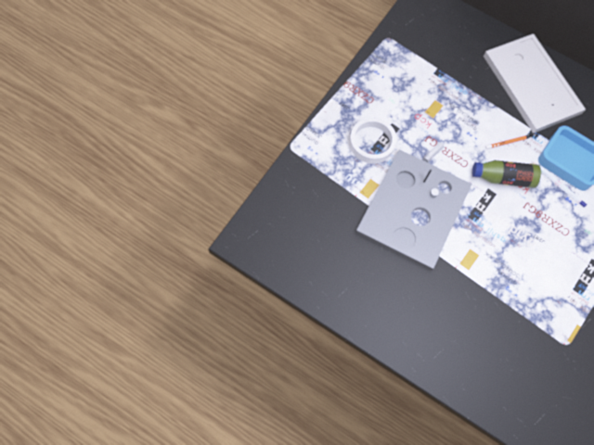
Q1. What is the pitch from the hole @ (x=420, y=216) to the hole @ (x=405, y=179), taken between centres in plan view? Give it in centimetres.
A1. approximately 8.1 cm

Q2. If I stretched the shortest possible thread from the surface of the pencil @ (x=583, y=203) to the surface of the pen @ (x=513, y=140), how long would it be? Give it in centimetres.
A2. approximately 4.7 cm

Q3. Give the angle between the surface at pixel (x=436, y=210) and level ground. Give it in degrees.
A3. approximately 0 degrees

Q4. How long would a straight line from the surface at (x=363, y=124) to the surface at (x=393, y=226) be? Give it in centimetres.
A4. approximately 22.4 cm

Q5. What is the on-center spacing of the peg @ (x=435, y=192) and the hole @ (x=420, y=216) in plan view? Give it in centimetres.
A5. approximately 5.3 cm

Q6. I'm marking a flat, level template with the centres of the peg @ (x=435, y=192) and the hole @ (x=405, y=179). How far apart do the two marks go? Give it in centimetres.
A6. approximately 6.1 cm

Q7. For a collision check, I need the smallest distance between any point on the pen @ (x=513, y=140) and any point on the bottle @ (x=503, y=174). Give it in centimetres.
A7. approximately 3.9 cm

